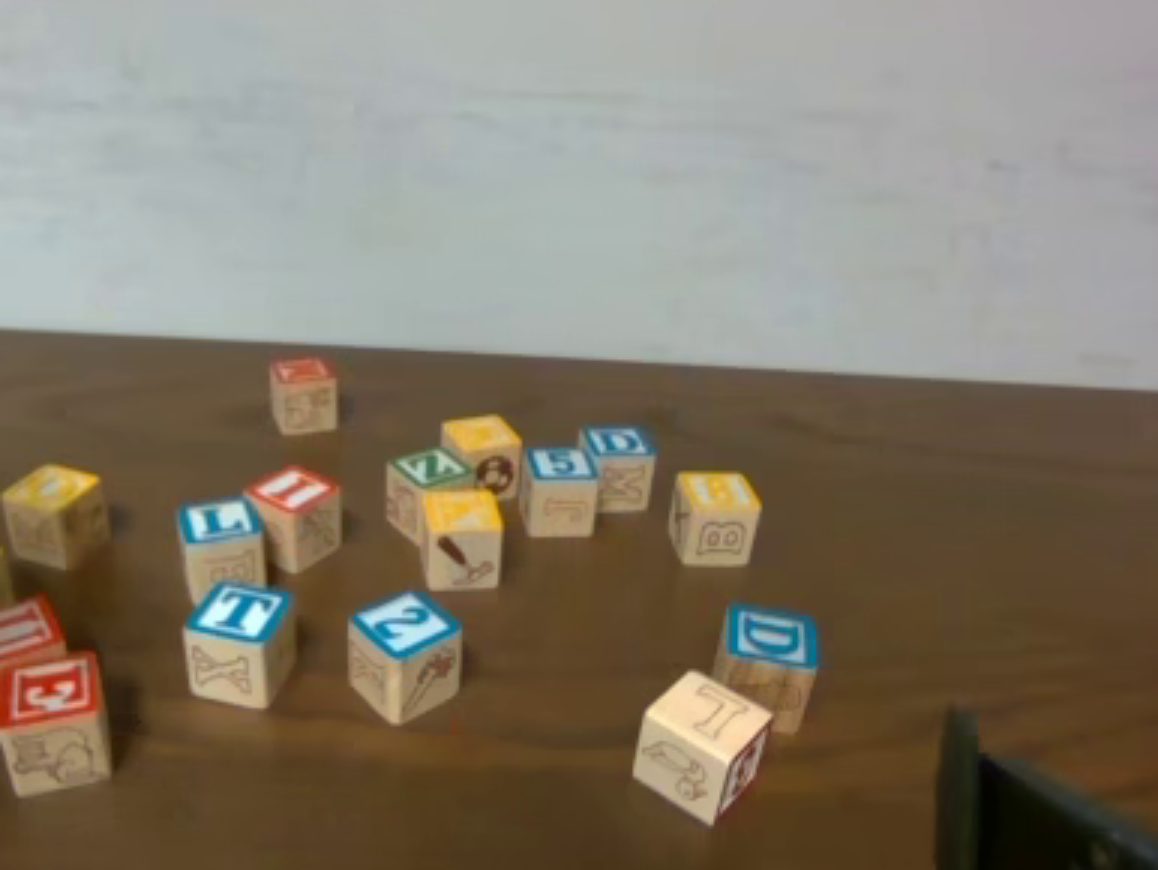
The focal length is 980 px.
> If the image were rotated 180 degrees, which side of the cube @ (241,631) would the pale block @ (712,502) be on, right or left?
left
> If you pull the cube @ (241,631) toward the centre of the photo, on which side of it are you, left or right?
right
